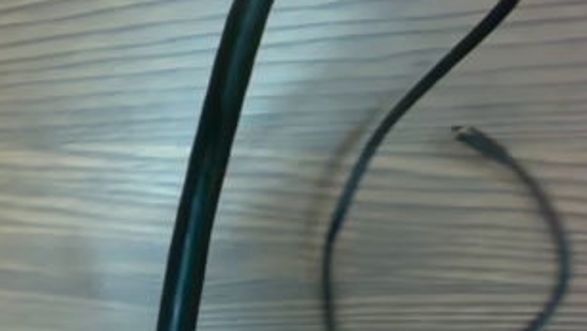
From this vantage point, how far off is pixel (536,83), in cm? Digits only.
34.9

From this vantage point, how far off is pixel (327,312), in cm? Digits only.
34.9

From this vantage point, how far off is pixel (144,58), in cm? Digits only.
33.4

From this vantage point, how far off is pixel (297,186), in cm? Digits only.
34.4

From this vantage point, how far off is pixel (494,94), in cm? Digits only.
34.8

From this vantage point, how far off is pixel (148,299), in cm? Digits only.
34.2

